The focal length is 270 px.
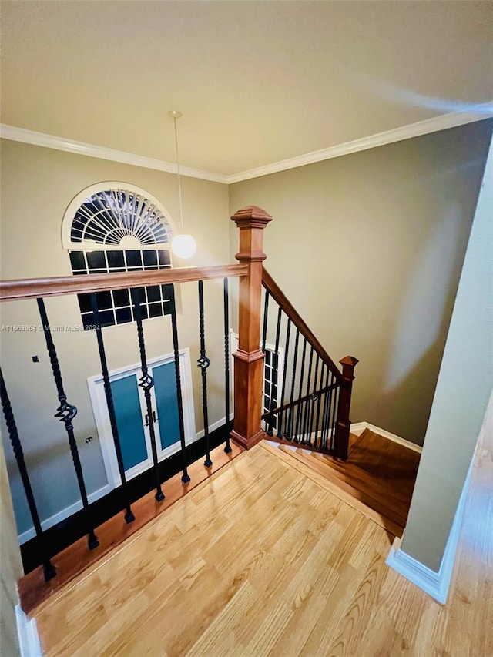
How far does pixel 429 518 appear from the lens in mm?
1023

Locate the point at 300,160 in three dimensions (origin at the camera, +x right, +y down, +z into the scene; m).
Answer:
(0.68, -2.13, 3.37)

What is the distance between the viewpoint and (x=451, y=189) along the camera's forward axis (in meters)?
2.38

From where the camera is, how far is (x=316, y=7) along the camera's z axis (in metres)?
1.26

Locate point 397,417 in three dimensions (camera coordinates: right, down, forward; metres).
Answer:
(1.76, 1.04, 3.10)

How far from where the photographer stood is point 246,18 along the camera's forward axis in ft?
4.36

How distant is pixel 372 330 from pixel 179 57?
293 centimetres

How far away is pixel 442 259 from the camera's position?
2.50 metres

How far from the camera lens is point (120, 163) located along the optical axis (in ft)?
10.8

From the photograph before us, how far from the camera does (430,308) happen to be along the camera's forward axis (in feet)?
8.66

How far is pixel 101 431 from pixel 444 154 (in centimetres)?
501

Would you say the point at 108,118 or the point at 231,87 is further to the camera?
the point at 108,118

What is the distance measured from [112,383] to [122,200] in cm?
249

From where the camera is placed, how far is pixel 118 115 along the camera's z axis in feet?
7.45

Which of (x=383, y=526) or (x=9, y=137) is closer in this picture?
(x=383, y=526)

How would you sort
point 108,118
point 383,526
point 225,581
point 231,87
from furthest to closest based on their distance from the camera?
point 108,118 > point 231,87 > point 383,526 > point 225,581

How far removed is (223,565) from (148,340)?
3.39 m

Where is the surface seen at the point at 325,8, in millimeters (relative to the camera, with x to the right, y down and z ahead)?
(377, -1530, 1266)

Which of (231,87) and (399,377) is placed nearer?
(231,87)

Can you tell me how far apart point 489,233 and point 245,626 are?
1.43m

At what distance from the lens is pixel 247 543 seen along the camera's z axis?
1.09m

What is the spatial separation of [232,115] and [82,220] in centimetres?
213

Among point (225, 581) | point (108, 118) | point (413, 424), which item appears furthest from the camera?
point (413, 424)
